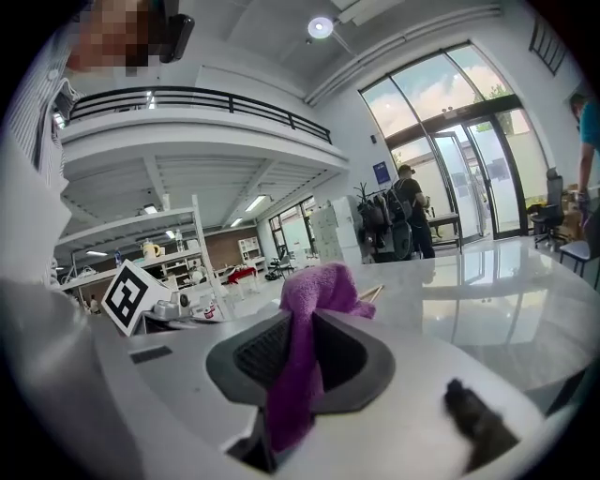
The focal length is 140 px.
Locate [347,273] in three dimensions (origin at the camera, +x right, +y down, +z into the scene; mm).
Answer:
(39, 30, 124)

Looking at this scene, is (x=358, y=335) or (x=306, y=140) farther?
(x=306, y=140)

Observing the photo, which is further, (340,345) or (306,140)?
(306,140)

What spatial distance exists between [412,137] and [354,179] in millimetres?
1684

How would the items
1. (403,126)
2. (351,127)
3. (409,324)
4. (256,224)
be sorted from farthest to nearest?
(256,224), (351,127), (403,126), (409,324)

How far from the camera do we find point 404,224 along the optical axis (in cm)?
155.5

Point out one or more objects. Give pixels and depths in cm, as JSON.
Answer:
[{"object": "cloth", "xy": [303, 350], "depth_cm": 9.0}]

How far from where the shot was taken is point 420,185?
245.5cm

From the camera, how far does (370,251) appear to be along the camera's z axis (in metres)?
2.965

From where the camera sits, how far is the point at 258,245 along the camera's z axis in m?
5.581

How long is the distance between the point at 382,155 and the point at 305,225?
314.5cm

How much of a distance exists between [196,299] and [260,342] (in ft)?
5.908

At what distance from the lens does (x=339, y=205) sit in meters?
3.294

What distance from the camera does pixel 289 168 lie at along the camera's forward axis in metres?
3.104

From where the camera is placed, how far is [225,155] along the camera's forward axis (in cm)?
199.9

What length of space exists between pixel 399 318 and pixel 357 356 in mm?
366

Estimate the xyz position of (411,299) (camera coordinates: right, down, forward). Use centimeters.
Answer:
(33.2, 18.3, 35.9)

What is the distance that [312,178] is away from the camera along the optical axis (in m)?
4.074
